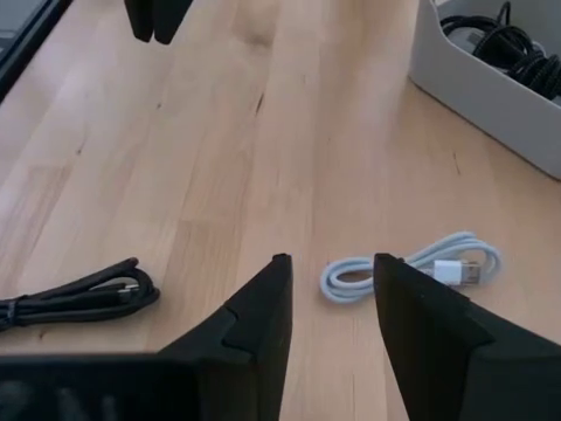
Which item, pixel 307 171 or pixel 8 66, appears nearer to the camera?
pixel 307 171

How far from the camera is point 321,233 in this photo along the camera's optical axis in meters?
0.250

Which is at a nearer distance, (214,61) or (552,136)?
(552,136)

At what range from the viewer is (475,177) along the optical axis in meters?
0.274

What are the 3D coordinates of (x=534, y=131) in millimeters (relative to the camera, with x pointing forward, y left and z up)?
(266, -187, 58)

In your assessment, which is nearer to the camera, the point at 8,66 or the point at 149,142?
the point at 149,142

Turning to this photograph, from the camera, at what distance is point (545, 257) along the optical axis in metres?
0.240

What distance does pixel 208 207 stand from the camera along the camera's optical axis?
26.1 cm

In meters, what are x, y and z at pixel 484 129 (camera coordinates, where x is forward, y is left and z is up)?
(0.300, -0.168, 0.067)

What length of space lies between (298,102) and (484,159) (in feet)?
0.519

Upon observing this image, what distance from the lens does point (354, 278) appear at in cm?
23.3

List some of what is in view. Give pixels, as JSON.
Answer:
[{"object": "white coiled cable", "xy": [447, 273]}]

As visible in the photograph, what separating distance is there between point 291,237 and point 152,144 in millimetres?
134

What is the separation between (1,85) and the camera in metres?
0.354

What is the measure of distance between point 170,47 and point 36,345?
0.895ft

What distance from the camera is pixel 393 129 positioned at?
0.303 m

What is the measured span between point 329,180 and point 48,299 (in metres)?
0.188

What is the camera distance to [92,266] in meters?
0.239
